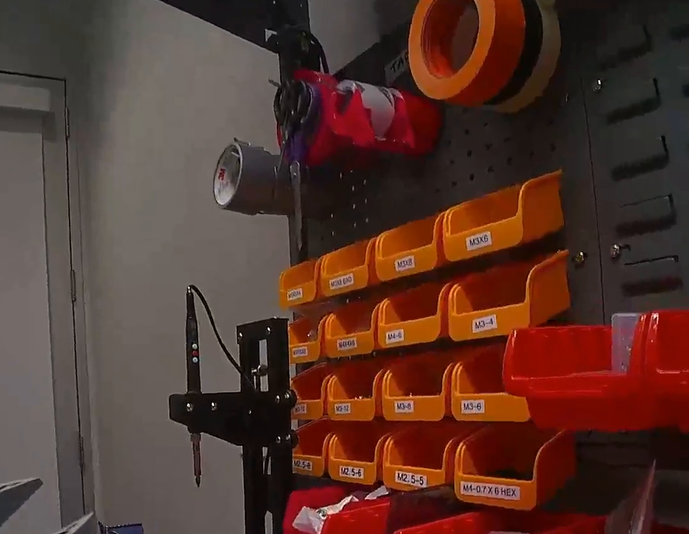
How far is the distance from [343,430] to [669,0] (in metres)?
0.545

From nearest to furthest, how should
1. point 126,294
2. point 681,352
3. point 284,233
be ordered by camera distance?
point 681,352 < point 284,233 < point 126,294

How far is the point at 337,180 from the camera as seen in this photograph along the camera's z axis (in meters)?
0.913

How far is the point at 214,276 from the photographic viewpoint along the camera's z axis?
4.794 ft

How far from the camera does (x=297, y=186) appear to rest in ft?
2.614

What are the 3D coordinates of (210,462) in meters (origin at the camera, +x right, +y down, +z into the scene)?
(-0.305, 0.450, 1.424)

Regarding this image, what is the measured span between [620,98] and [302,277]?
0.430 metres

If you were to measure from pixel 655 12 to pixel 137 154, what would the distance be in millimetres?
1594

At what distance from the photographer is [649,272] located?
560 millimetres

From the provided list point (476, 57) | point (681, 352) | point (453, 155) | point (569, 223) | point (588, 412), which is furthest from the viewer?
point (453, 155)

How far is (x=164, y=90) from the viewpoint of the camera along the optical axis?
1752mm

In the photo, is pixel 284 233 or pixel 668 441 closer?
pixel 668 441

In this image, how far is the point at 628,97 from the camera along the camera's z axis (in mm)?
589

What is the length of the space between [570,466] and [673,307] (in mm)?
160

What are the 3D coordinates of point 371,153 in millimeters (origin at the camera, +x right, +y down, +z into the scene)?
(35, -144, 838)

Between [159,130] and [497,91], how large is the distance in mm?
1347

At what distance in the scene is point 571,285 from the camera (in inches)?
24.37

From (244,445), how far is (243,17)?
66.5 cm

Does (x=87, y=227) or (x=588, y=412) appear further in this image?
(x=87, y=227)

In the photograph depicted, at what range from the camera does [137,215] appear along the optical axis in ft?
6.167

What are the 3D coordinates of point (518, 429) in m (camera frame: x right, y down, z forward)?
(0.167, 0.147, 0.600)

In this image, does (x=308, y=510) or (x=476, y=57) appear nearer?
(x=476, y=57)

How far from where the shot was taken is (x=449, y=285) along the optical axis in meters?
0.646
